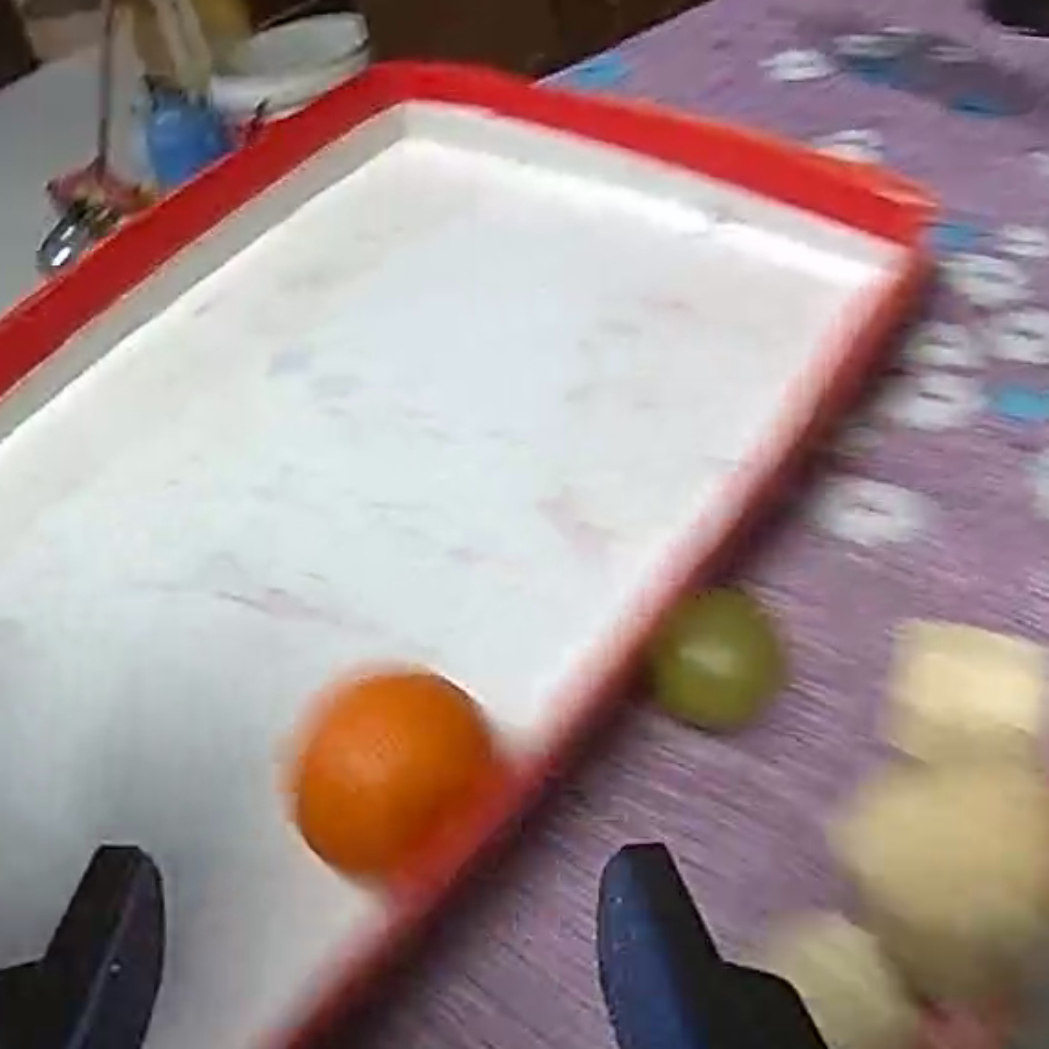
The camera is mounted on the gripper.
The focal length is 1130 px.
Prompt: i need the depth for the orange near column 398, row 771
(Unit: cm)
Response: 17.5

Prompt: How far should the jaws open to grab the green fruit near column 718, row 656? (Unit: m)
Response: 0.026

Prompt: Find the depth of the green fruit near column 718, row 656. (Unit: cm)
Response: 19.5

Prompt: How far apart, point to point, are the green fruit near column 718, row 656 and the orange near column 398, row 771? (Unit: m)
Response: 0.064

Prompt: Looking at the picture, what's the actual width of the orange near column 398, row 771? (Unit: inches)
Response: 1.4

